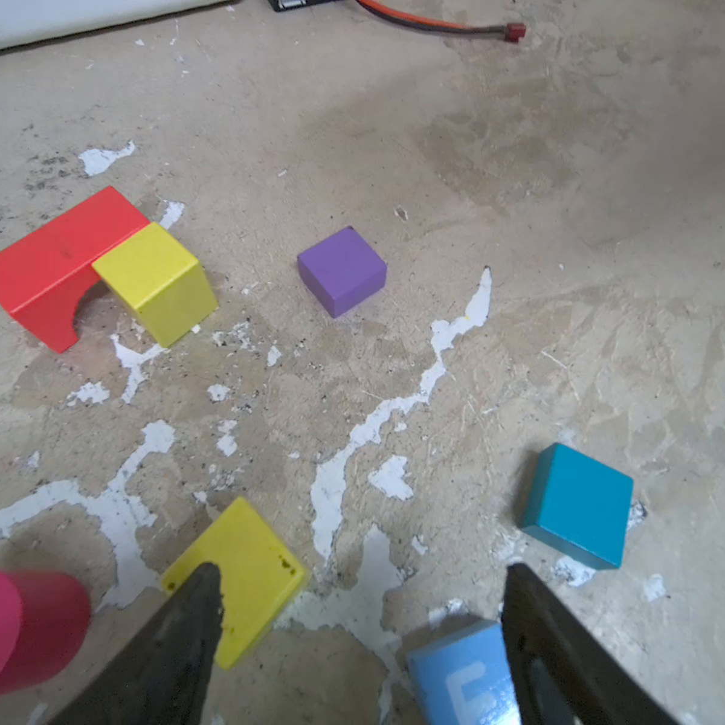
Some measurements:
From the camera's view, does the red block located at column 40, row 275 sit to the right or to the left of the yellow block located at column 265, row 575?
left
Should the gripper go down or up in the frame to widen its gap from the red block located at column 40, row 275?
down
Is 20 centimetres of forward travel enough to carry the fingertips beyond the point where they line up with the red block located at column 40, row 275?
yep
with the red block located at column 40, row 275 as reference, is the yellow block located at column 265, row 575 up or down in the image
down
